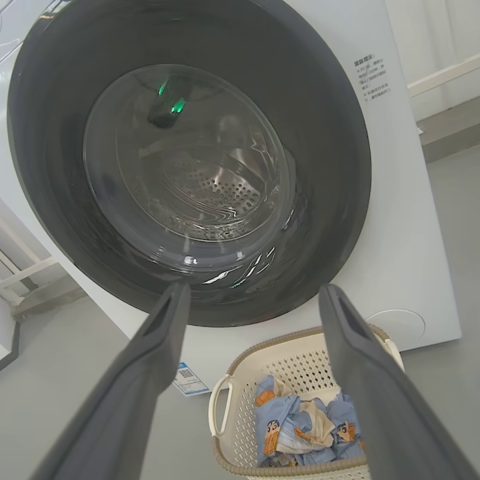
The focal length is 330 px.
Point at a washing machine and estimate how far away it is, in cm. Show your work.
Position in the image: (184, 131)
Edges: (9, 206), (413, 121)
Apparent size = sqrt((413 - 9)^2 + (206 - 121)^2) = 413 px
Real size ≈ 60.9 cm
Distance from the camera = focal length * real size / apparent size = 330 * 60.9 / 413 = 48.7 cm
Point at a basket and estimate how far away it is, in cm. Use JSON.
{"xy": [291, 357], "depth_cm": 62.2}
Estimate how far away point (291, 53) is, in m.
0.323
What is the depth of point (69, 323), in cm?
156.8
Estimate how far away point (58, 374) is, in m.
1.212
